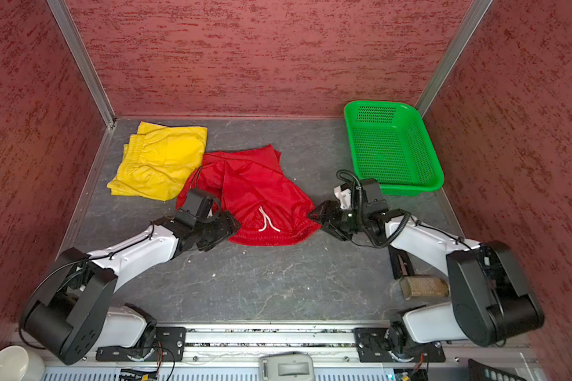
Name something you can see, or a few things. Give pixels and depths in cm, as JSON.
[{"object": "small wooden block", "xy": [411, 286], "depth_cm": 80.0}]
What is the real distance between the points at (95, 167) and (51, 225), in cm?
28.0
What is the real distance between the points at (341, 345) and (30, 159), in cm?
90.6
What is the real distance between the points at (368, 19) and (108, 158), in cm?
98.9
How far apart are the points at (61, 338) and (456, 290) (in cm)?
56.7
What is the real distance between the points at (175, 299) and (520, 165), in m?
0.934
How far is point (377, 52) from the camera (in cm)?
104.3
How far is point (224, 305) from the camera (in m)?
0.813
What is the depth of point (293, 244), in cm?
89.6
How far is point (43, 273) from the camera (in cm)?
87.3
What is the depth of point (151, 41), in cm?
101.7
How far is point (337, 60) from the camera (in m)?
1.070
